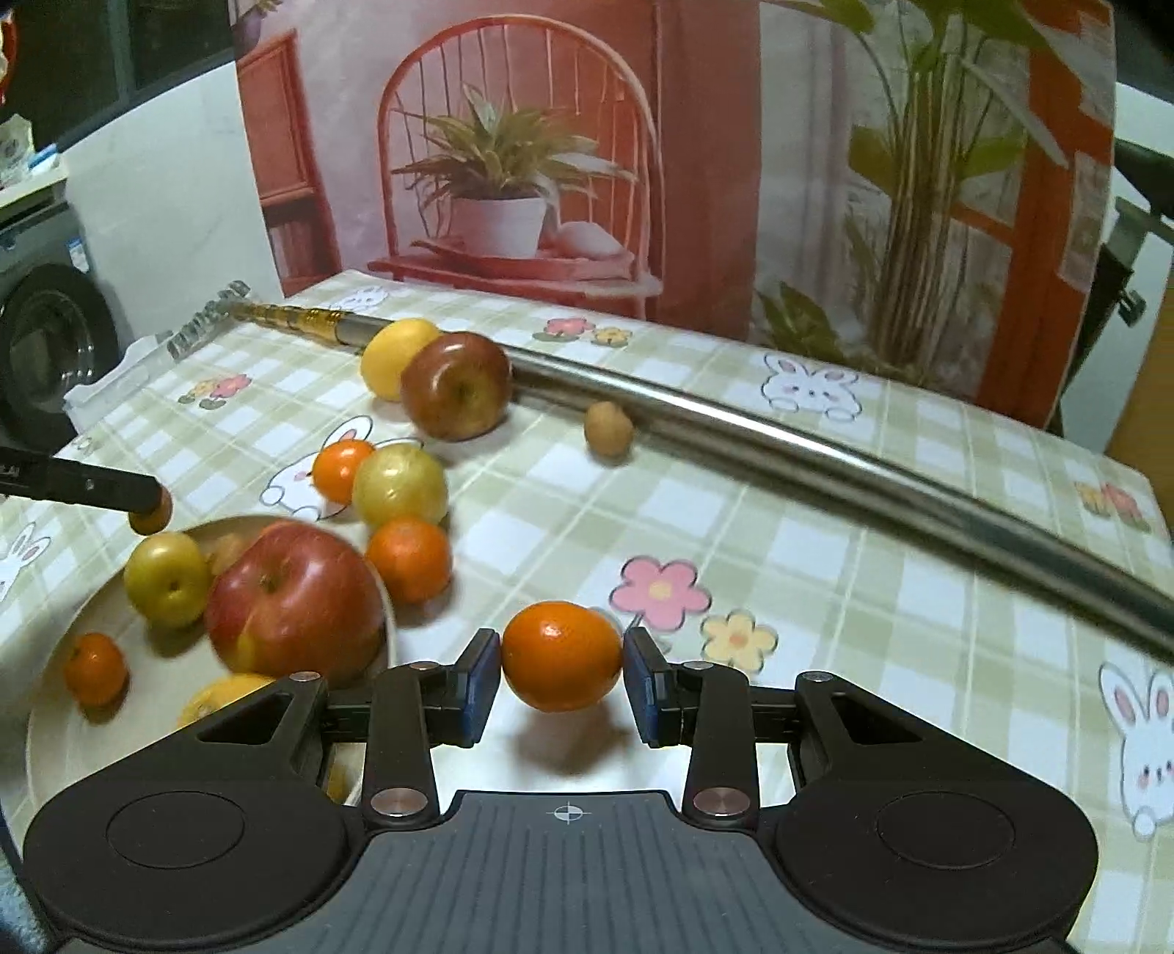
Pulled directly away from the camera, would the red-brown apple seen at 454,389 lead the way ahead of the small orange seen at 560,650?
yes
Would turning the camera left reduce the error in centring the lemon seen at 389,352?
yes
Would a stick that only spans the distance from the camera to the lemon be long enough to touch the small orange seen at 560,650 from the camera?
yes
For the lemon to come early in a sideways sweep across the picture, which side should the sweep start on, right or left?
left
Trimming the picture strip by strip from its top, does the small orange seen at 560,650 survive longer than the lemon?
yes
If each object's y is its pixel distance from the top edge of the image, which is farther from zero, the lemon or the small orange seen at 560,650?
the small orange
